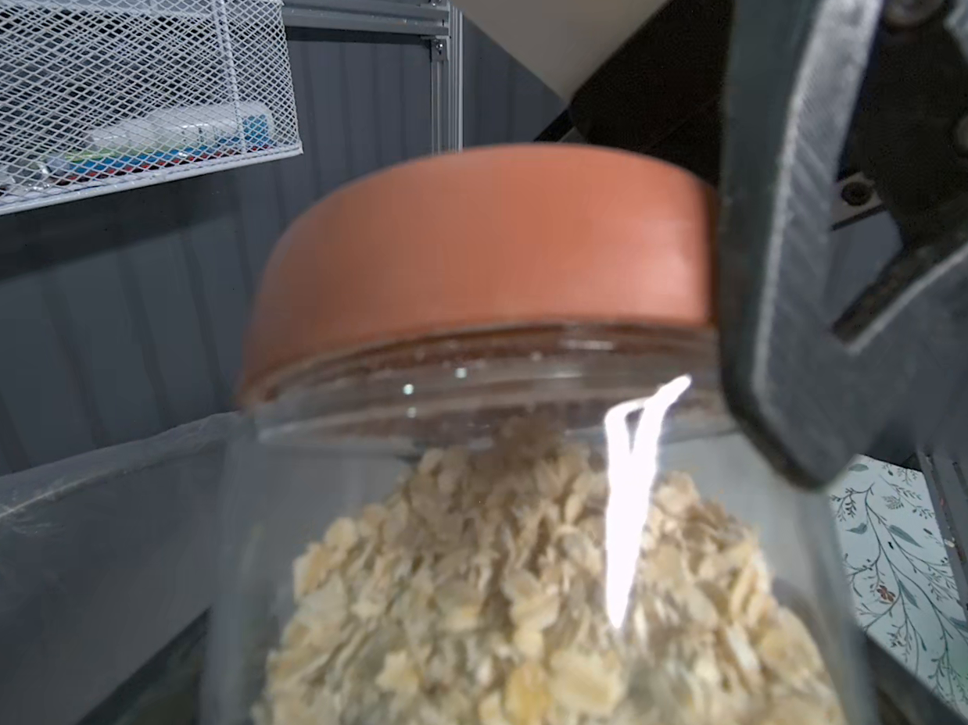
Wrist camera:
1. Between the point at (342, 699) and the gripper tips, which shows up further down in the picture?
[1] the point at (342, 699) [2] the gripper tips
1
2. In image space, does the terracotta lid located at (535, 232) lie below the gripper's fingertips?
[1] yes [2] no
2
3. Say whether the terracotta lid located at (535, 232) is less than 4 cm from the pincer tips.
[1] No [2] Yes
1
